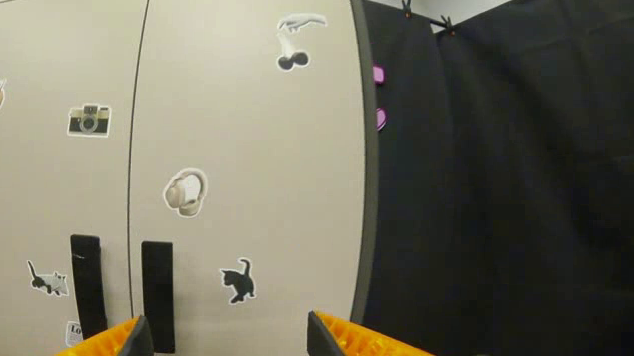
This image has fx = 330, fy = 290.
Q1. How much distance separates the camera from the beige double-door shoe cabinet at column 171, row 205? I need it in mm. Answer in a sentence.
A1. The range from the camera to the beige double-door shoe cabinet at column 171, row 205 is 300 mm.

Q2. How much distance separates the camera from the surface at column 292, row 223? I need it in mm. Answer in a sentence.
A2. The range from the camera to the surface at column 292, row 223 is 344 mm.

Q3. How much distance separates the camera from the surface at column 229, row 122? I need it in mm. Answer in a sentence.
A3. The range from the camera to the surface at column 229, row 122 is 324 mm.

